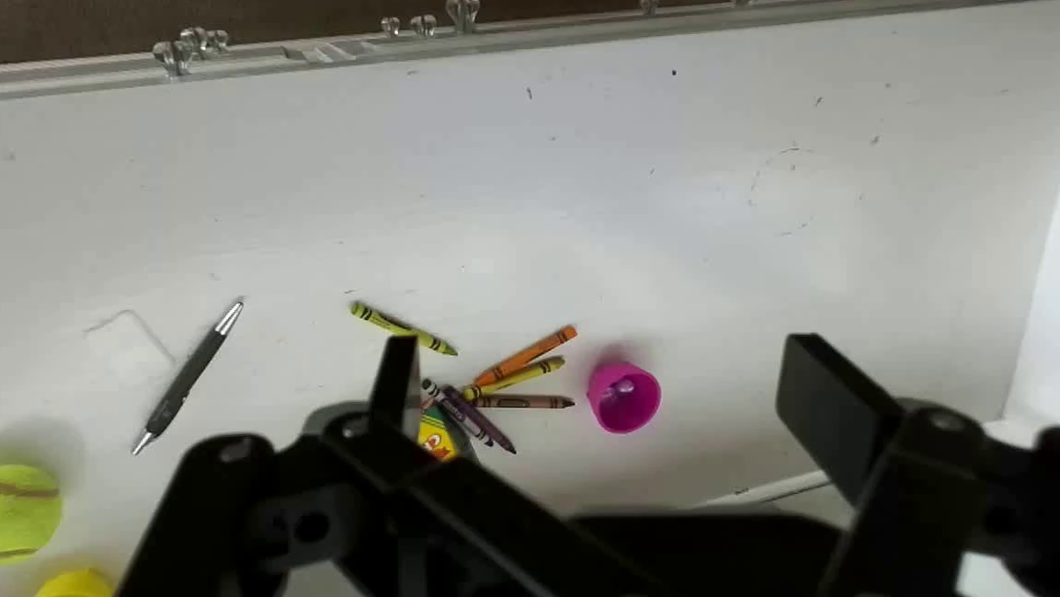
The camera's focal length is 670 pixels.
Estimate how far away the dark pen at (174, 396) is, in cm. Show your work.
Physical size ≈ 14.0 cm
Edge pixels: (136, 455), (240, 297)
Apparent size = √((240 - 136)² + (455 - 297)²) = 189 px
Depth = focal length × physical size / apparent size = 670 × 14.0 / 189 = 49.6 cm
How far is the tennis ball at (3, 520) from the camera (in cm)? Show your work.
Physical size ≈ 6.0 cm
Edge pixels: (3, 464), (3, 561)
Apparent size = 561 - 464 = 97 px
Depth = focal length × physical size / apparent size = 670 × 6.0 / 97 = 41.4 cm
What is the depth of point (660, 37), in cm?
49.1
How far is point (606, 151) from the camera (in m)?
0.51
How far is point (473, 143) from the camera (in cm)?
47.9
